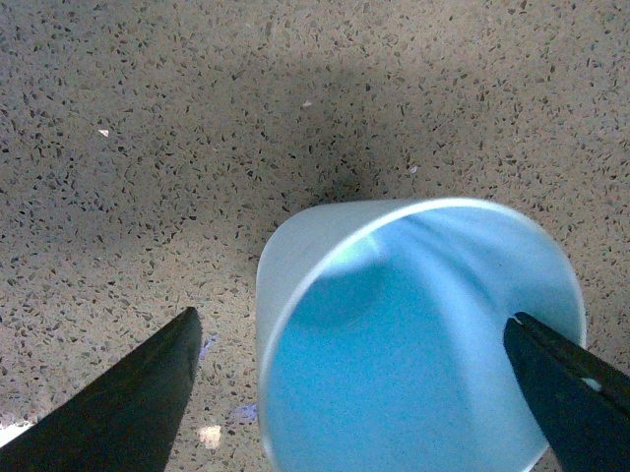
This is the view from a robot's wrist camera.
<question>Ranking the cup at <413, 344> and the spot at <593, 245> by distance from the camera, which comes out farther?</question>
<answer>The more distant is the spot at <593, 245>.</answer>
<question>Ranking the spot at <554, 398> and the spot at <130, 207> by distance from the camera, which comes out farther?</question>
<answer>The more distant is the spot at <130, 207>.</answer>
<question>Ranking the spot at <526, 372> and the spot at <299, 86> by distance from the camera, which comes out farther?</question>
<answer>The more distant is the spot at <299, 86>.</answer>
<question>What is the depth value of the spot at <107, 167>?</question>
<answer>Depth: 153 mm.</answer>
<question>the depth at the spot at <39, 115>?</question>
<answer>The camera is 148 mm from the spot at <39, 115>.</answer>
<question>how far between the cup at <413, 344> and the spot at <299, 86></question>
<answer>Estimated: 109 mm.</answer>
